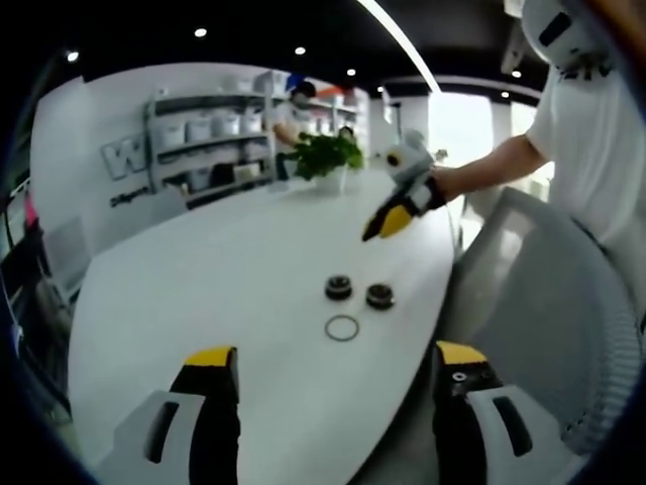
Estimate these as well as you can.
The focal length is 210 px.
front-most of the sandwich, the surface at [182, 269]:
not visible
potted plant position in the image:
[325, 156]
